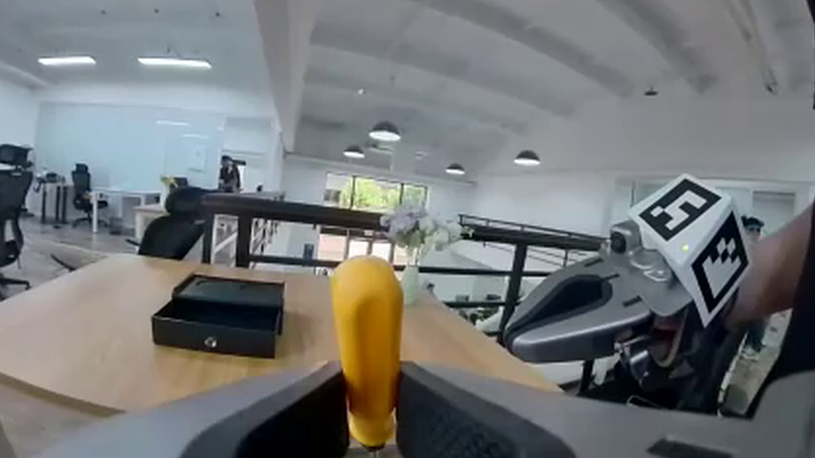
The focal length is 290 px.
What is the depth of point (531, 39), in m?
3.626
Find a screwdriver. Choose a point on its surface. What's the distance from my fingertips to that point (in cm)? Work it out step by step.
Where the fingertips would meet: pixel (391, 357), depth ≈ 11.0 cm
Screwdriver: pixel (365, 342), depth ≈ 9.3 cm
Ahead = object depth - fingertip depth = 9.3 - 11.0 = -1.7 cm
Right of the fingertips ≈ -1.0 cm
Down from the fingertips ≈ -1.4 cm
Total distance = √(ahead² + right² + down²) = √((-1.7)² + (-1.0)² + (-1.4)²) = 2.4 cm
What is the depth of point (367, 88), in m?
5.570
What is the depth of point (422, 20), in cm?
360.5
